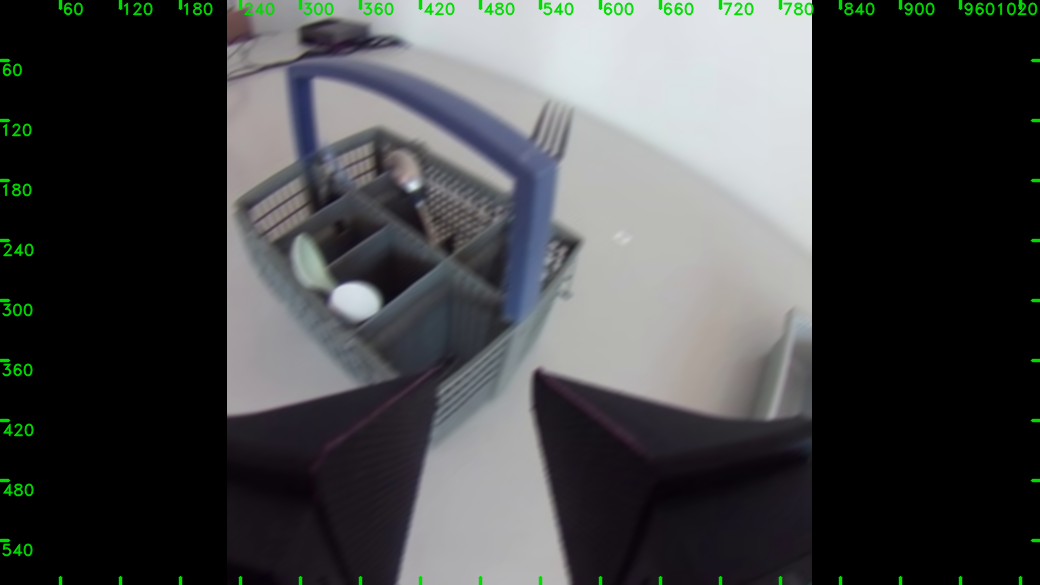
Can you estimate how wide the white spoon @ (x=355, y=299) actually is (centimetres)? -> 2.4 cm
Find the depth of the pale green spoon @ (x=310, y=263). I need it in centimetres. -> 20.1 cm
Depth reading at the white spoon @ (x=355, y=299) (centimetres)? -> 18.9 cm
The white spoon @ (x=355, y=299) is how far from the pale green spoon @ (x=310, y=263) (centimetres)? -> 4.0 cm
